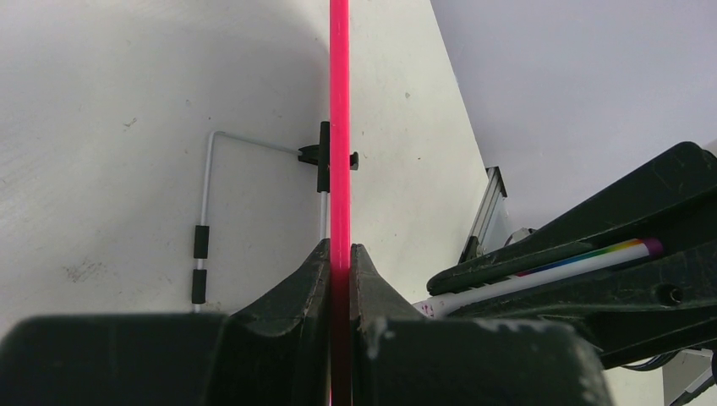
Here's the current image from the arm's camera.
nearer the camera? the spot at pixel x=178, y=23 or the spot at pixel x=437, y=313
The spot at pixel x=437, y=313.
The spot at pixel x=90, y=218 further away than the spot at pixel x=325, y=381? (Y/N)
Y.
Estimate the true distance between the spot at pixel x=172, y=270 and the spot at pixel x=577, y=157. [inches] A rough figure will do.
30 inches.
I'd like the distance from the camera to the spot at pixel x=577, y=221. [inches] A rough figure will do.
6 inches.
Give the depth of the spot at pixel x=577, y=157 relative to the camera. [inches] A rough figure will do.
29 inches.
Distance of the spot at pixel x=577, y=221 relative to the spot at pixel x=437, y=313 in inches? A rough figure will do.
3 inches.
Tell me the distance from the viewpoint to the spot at pixel x=172, y=270. [inches] A rough figure will do.
11 inches.
